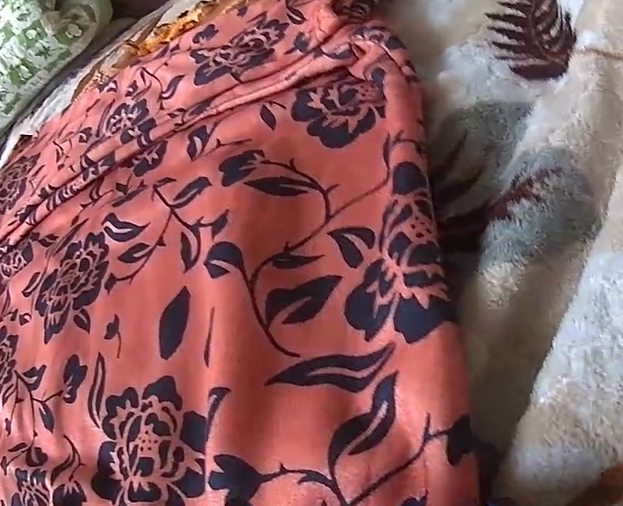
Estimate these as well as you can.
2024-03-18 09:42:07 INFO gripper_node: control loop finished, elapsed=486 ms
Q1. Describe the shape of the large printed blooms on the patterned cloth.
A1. They are roughly round, with layered petals that have scalloped edges.

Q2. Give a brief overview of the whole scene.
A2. A coral-pink cloth with a dark floral print fills much of the view, with folds gathered near the top. To its right is a fluffy cream blanket with grey-green and dark maroon leaf-like designs, and a green and white patterned fabric shows in the upper left corner.

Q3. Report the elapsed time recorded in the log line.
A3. The elapsed time recorded is 486 ms.

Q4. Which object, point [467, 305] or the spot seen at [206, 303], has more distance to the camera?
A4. spot seen at [206, 303]

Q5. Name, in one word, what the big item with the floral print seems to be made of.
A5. Fabric

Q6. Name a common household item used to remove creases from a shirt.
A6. A clothes iron

